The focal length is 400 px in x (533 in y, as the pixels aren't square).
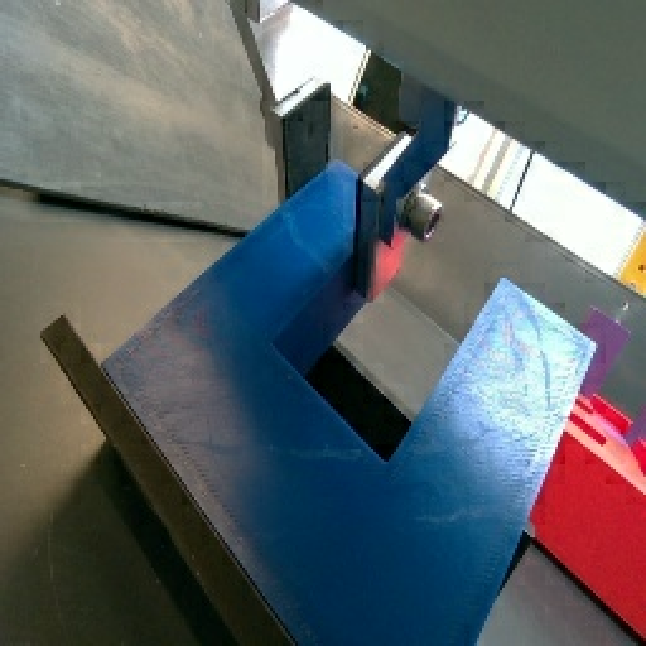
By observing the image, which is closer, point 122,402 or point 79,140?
point 122,402

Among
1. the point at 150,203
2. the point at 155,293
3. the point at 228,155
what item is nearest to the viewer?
the point at 155,293

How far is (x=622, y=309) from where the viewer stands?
0.463 metres

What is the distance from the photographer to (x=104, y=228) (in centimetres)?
24.6

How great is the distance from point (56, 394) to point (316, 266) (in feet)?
0.313

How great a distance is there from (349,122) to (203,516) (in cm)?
60.2

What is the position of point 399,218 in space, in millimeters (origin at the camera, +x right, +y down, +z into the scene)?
(26, -24, 120)

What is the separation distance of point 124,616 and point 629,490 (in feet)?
0.785

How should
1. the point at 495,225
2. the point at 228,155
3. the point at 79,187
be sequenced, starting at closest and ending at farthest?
the point at 79,187, the point at 228,155, the point at 495,225

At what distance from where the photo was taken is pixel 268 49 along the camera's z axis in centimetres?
12.1

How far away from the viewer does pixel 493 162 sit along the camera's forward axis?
636 mm

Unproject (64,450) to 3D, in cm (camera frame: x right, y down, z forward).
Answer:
(-7.8, 3.0, 12.0)

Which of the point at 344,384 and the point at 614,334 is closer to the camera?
the point at 344,384

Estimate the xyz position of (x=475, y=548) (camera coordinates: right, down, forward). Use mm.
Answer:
(34, 36, 84)

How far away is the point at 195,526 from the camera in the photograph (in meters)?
0.078

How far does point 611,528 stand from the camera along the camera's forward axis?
21.0 centimetres

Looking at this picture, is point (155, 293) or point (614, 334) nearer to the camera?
point (155, 293)

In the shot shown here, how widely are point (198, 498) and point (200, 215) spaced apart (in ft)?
0.889

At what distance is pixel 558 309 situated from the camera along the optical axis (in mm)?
489

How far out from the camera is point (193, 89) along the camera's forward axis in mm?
352

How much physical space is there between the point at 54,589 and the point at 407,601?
82mm

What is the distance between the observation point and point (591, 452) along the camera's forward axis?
8.38 inches

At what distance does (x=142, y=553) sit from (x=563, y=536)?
0.733ft
